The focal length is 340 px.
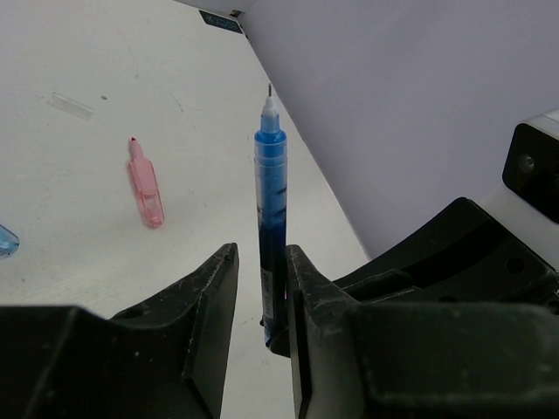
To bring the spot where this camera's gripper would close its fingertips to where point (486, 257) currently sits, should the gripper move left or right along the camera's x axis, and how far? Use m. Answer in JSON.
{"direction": "right", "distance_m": 0.103}

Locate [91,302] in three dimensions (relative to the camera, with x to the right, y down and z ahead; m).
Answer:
(-0.168, 0.083, 0.314)

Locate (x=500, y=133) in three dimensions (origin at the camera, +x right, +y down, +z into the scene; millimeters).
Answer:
(381, -133, 567)

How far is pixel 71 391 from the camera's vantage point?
36 mm

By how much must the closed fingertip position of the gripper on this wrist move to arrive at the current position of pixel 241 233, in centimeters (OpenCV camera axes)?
(-3.8, 1.2, 33.0)

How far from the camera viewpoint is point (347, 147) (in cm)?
72.4

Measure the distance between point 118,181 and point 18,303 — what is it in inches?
6.19

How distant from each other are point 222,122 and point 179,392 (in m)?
0.52

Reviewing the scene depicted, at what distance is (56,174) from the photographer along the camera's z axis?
34.1 cm

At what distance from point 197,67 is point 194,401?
1.909 ft

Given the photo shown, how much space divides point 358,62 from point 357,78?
1.21 inches

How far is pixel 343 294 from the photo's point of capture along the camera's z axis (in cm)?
9.0

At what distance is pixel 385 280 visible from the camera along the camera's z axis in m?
0.17

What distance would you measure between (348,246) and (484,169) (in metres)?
0.27

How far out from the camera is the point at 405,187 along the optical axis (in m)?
0.68

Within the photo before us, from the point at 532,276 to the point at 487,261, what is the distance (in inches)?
0.68

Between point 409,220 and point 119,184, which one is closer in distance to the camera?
point 119,184

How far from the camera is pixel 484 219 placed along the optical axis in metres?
0.17

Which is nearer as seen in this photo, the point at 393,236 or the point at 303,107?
the point at 393,236

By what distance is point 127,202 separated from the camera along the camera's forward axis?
0.38 meters

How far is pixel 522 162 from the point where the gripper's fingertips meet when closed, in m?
0.14

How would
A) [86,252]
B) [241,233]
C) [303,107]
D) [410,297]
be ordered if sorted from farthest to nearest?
[303,107] > [241,233] > [86,252] > [410,297]

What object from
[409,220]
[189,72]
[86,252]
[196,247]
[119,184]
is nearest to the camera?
[86,252]

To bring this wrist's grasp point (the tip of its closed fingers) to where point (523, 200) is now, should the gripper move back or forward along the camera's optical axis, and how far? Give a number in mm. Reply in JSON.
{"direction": "forward", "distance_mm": 19}

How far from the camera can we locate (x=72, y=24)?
434mm

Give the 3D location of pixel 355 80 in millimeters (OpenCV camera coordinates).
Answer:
(165, -263, 681)
